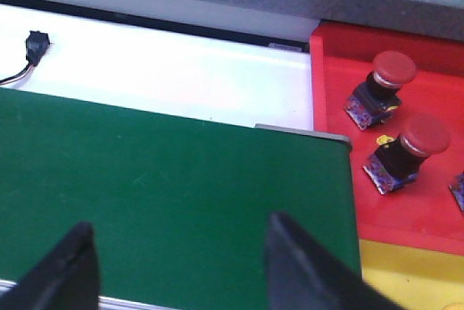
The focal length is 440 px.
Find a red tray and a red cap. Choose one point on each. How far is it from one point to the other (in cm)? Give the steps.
Red tray: at (419, 216), depth ~ 39.1 cm
Red cap: at (395, 69), depth ~ 39.1 cm
Offset across the image ~ 13.2 cm
Depth offset = 39.1 - 39.1 = 0.0 cm
Distance = sqrt(offset across the image**2 + depth offset**2) = sqrt(13.2**2 + 0.0**2) = 13.2 cm
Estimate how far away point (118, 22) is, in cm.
52.1
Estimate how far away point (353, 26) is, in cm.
46.7
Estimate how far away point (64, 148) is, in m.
0.33
